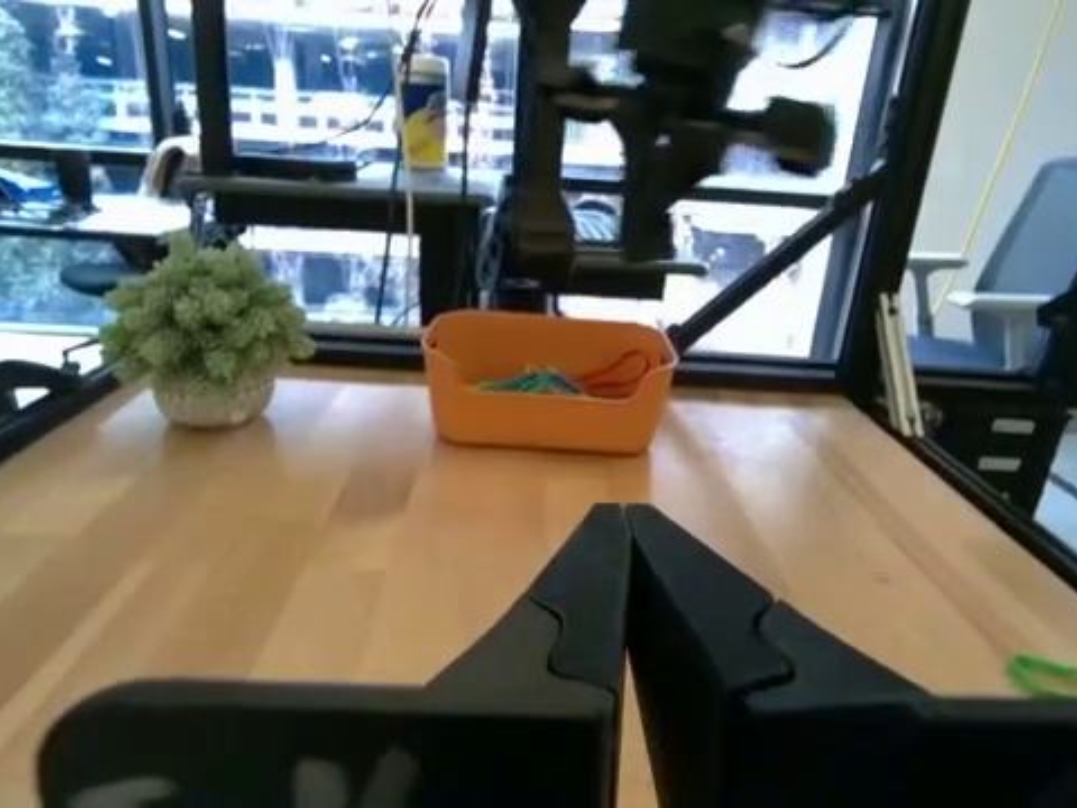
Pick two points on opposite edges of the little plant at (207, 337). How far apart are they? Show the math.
True size ≈ 10.6 cm
Opposite edges: (201, 386), (218, 250)
Size in the image = √((218 − 201)² + (386 − 250)²) = 137 px
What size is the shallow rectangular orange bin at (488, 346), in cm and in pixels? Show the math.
True size ≈ 18.7 cm
Opposite edges: (427, 374), (669, 390)
Size in the image = √((669 − 427)² + (390 − 374)²) = 243 px
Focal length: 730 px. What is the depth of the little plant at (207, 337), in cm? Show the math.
Distance from the camera = focal length × true size / size in the image = 730 × 10.6 / 137 = 56.5 cm
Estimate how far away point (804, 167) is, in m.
0.403
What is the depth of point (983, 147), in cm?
256.6
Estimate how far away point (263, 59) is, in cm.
284.8
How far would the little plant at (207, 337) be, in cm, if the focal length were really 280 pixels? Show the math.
Distance from the camera = focal length × true size / size in the image = 280 × 10.6 / 137 = 21.7 cm
